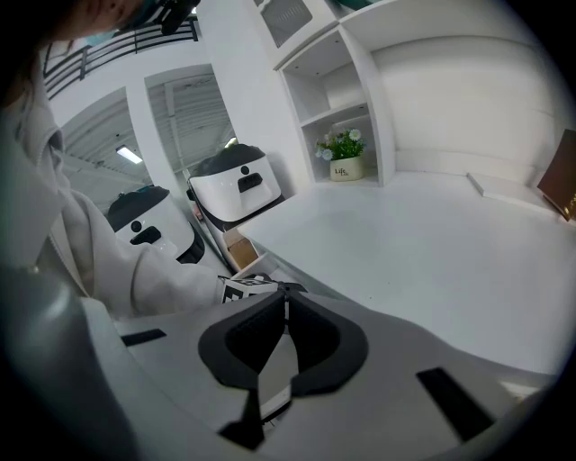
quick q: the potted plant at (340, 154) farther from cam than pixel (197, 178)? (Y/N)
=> N.
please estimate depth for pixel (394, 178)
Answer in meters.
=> 0.379 meters.
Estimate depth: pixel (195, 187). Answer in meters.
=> 0.745 meters.
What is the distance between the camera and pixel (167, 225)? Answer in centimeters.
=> 56.8 centimeters.
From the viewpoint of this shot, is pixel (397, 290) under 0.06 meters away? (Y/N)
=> N.
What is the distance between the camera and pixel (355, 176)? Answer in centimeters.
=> 42.8 centimeters.
